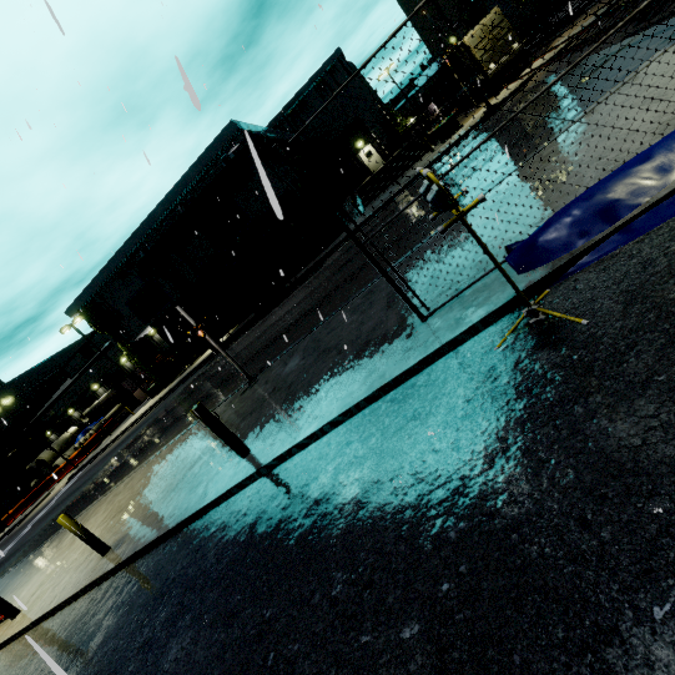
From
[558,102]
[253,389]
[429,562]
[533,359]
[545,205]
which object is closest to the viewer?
[429,562]

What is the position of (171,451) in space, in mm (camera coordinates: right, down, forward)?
(-4852, 3292, 11725)

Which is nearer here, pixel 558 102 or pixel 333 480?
pixel 333 480

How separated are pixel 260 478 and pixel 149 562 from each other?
258 cm

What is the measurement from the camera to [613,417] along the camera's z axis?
2703 millimetres

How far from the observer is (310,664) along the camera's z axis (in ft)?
9.66

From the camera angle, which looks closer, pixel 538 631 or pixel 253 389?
pixel 538 631

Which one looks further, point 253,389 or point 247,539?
point 253,389

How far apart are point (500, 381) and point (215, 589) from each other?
3848mm

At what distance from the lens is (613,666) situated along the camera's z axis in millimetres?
1828

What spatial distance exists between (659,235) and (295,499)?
4.66 meters

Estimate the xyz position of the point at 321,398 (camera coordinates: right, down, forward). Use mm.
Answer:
(-260, 948, 6320)

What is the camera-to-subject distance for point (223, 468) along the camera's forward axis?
7.10 metres

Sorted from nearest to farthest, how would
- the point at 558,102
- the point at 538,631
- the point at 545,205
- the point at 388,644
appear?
1. the point at 538,631
2. the point at 388,644
3. the point at 545,205
4. the point at 558,102

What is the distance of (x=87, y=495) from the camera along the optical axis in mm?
19520

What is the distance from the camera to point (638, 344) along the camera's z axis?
9.82ft

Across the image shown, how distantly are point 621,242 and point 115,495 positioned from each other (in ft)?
47.0

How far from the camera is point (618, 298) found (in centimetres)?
350

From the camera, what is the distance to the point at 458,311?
17.1ft

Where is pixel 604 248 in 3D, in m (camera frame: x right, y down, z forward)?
(2.73, -0.91, 4.11)

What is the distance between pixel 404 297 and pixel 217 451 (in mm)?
5179

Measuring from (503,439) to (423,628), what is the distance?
4.66 ft

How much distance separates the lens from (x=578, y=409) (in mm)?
2941
